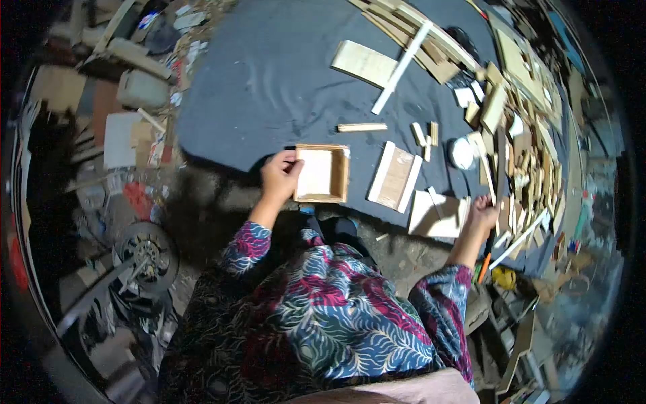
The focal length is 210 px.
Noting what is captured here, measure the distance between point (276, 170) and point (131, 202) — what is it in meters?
1.768

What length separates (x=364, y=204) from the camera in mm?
502

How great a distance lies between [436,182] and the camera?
49.2 cm

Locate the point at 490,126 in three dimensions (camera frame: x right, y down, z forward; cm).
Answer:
(50.6, -22.3, 40.3)

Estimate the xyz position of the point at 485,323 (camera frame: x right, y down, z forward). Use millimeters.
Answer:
(1437, 1010, 1059)

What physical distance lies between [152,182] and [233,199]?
790 mm

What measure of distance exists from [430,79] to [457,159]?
24.2cm

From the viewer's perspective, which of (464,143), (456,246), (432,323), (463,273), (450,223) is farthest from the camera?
(450,223)

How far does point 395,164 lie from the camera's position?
0.488 metres

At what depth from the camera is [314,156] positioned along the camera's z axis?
47.9 centimetres

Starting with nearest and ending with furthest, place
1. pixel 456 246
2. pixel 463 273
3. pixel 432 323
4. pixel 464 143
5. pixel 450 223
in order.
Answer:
pixel 432 323, pixel 463 273, pixel 456 246, pixel 464 143, pixel 450 223

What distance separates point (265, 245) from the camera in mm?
361

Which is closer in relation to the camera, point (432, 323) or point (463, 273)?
point (432, 323)

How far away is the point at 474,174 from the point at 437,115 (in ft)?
0.705

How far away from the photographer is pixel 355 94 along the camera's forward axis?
1.521ft

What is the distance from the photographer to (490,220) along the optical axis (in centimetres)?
34.6

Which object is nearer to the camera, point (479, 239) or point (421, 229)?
point (479, 239)

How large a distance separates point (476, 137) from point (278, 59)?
2.006 ft

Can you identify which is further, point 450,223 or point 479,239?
point 450,223

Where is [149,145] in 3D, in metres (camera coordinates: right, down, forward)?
(-1.297, -0.457, 1.176)

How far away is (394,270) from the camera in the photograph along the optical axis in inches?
53.91

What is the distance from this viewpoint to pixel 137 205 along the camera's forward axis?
1.280 m

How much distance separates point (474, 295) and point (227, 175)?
6.936ft
